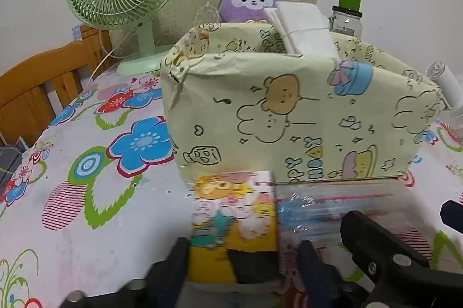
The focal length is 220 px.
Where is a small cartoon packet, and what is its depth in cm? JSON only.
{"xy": [233, 241], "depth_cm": 10.9}
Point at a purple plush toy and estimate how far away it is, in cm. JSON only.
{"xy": [243, 3], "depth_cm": 35.0}
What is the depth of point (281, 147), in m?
0.133
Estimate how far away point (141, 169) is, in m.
0.181
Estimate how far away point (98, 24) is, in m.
0.249
